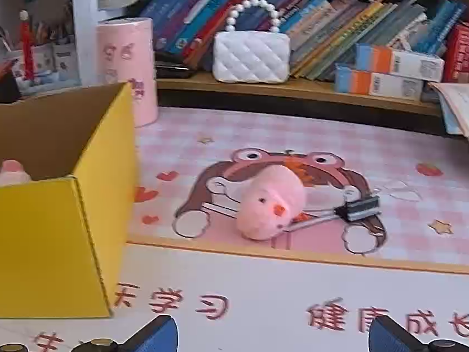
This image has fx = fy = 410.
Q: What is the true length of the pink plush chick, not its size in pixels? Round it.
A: It comes to about 0.07m.
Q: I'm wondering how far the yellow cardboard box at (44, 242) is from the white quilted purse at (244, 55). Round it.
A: 0.50m or so.
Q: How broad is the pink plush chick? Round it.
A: Approximately 0.05m.
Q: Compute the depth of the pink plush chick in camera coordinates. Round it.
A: The pink plush chick sits about 0.36m away.
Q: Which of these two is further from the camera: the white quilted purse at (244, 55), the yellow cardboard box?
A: It's the white quilted purse.
